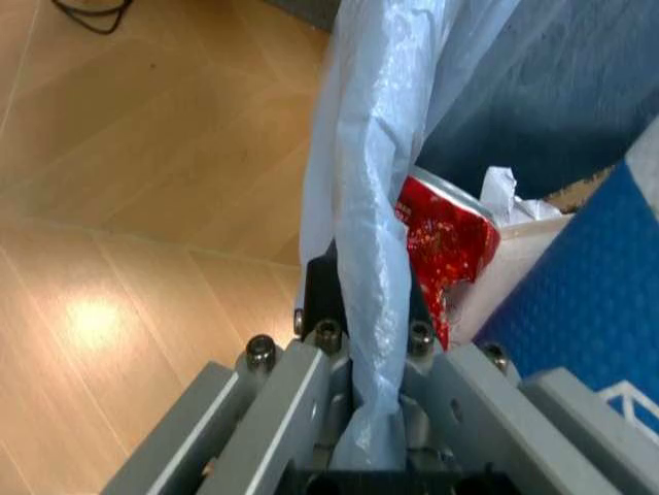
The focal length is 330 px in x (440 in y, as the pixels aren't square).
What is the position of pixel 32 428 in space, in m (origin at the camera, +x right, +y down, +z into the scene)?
(-0.567, 0.259, 0.637)

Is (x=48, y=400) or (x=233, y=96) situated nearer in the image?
(x=48, y=400)

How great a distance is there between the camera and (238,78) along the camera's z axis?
91.8 cm

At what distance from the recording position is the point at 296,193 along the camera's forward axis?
887 mm

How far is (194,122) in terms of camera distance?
2.805ft

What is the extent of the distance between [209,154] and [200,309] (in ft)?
0.97

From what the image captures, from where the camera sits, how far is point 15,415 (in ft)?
2.08

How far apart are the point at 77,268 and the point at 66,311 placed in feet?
0.23

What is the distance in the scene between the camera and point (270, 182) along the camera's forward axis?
894mm

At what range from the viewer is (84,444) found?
0.66 metres

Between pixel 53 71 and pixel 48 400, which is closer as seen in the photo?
pixel 48 400

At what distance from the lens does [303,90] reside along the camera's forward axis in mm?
977

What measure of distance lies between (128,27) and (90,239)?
422 millimetres

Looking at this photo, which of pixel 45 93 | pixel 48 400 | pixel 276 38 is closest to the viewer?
pixel 48 400

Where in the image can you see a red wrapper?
[449,241]

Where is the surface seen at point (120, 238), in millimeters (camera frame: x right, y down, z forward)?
(-467, -16, 750)

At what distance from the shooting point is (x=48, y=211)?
0.71 metres

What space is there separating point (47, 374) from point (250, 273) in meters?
0.43
